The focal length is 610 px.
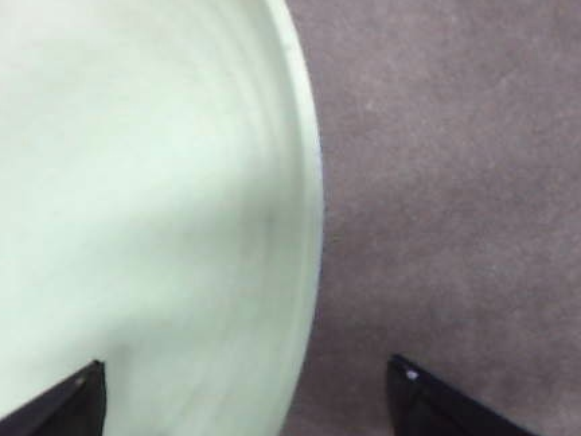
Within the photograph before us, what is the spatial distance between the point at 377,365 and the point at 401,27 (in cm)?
15.9

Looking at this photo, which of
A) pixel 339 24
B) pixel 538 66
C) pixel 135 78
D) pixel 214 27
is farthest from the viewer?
pixel 339 24

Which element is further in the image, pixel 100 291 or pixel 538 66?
pixel 538 66

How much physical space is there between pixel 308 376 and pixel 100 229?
0.590ft

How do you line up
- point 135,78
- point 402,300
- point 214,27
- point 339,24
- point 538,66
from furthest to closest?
point 339,24
point 402,300
point 538,66
point 135,78
point 214,27

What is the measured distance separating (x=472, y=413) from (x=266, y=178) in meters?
0.062

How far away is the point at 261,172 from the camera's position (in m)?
0.134

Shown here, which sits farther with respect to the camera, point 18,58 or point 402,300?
point 402,300

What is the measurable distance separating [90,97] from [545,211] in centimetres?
18.3

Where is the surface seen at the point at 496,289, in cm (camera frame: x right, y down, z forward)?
(8.7, 3.1, 26.4)

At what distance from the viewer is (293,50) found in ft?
0.372

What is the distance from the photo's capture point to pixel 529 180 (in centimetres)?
26.0

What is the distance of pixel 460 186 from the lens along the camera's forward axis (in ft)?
0.903

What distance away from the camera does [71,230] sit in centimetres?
16.7

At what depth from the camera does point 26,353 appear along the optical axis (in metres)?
0.169

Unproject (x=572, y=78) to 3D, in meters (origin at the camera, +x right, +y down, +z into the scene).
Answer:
(0.110, -0.054, 0.254)

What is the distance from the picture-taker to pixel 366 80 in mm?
304

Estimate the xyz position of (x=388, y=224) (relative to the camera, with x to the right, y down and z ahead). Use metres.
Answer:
(0.046, 0.003, 0.293)

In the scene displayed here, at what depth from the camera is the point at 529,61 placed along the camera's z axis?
263mm

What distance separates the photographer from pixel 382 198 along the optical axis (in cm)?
29.6

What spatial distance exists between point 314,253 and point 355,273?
7.68 inches

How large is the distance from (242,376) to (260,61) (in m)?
0.067

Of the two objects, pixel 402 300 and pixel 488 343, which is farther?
pixel 402 300
